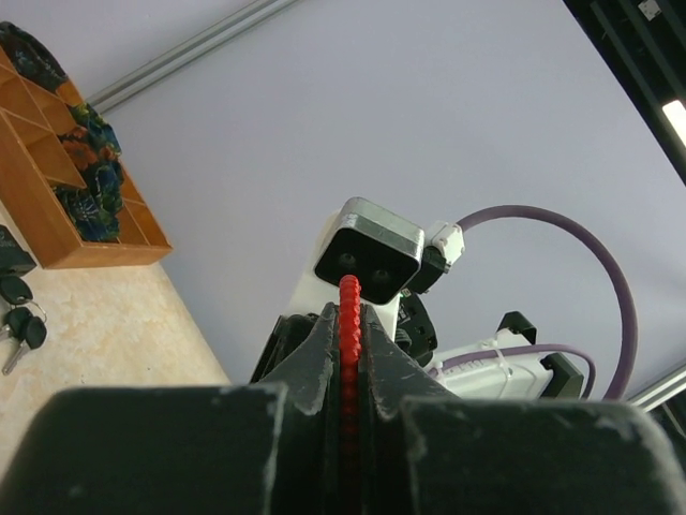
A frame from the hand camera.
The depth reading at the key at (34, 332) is 37 centimeters.
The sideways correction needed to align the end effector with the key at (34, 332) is 28 centimeters to the left.
